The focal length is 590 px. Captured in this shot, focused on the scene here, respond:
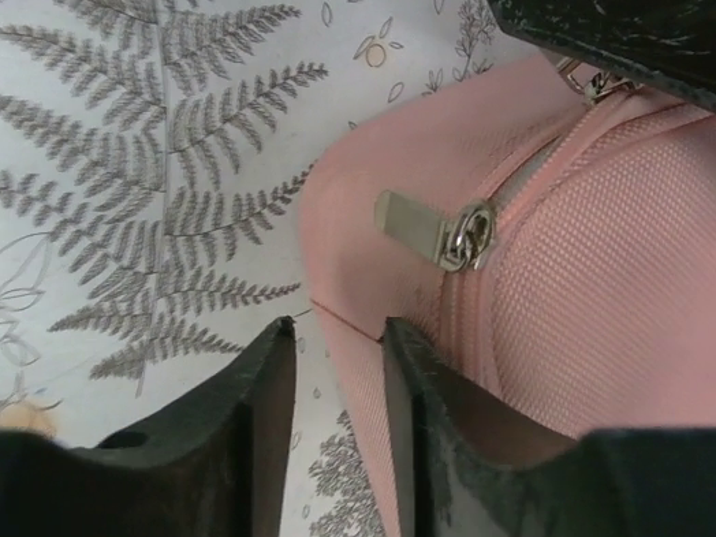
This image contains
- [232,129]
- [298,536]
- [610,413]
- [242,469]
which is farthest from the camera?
[298,536]

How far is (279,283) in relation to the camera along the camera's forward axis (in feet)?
0.658

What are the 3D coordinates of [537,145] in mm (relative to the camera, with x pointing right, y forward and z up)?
(38, 125, 26)

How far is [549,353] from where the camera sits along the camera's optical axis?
133 millimetres

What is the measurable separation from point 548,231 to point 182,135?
10.9cm

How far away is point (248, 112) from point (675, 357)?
0.452ft

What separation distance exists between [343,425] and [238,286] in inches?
2.89

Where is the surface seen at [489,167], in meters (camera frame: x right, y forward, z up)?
(0.028, 0.127, 0.022)

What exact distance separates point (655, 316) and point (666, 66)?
6.1 cm

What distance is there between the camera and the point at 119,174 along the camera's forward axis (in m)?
0.168

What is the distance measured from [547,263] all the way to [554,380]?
0.095ft

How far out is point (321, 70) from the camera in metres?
0.188

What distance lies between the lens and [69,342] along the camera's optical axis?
17.3 cm

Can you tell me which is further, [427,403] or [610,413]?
[610,413]

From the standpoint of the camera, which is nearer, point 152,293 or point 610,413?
point 610,413

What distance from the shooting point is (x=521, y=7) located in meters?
0.125

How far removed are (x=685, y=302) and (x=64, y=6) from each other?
6.92 inches

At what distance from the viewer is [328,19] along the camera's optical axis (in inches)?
7.26

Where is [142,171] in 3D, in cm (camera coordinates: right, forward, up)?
(-6.3, 17.0, 2.8)

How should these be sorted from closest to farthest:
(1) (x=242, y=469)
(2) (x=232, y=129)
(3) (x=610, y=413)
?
(1) (x=242, y=469)
(3) (x=610, y=413)
(2) (x=232, y=129)

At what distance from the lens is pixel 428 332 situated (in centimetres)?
13.3

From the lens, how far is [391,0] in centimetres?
19.3

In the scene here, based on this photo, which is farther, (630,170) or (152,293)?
(152,293)
